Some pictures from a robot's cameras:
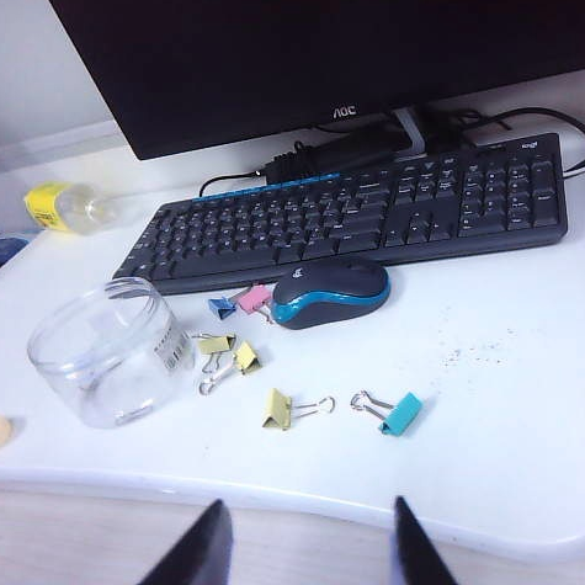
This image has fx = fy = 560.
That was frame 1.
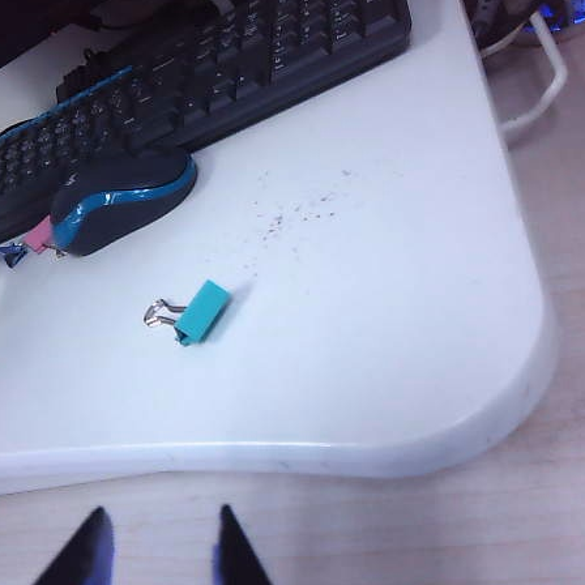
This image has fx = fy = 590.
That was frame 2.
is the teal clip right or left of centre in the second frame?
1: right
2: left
2: left
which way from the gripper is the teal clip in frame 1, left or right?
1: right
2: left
1: right
